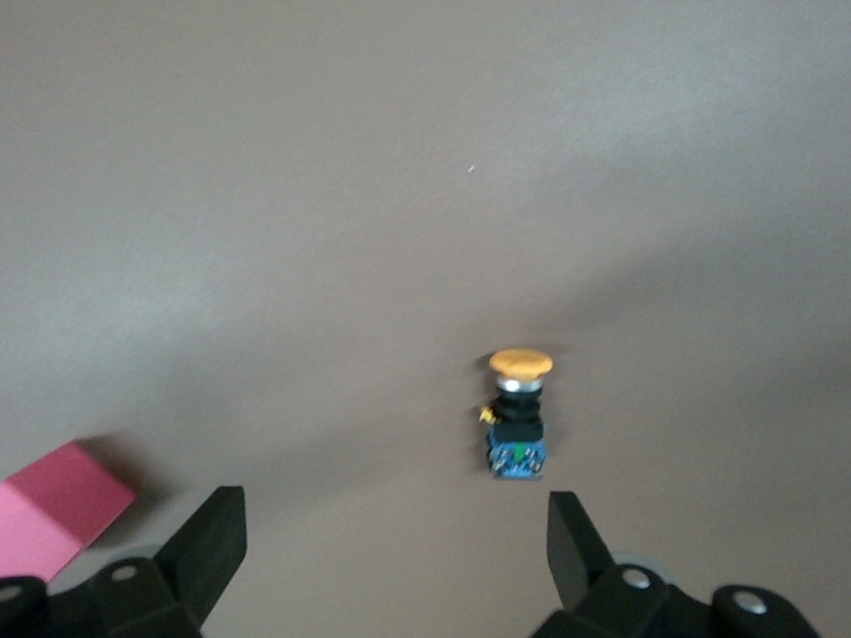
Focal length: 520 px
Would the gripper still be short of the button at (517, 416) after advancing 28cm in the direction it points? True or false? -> False.
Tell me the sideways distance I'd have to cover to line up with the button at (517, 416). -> Right: 6.5cm.
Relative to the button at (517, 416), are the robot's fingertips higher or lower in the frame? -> Lower.
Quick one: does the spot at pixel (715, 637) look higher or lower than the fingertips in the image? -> Lower.
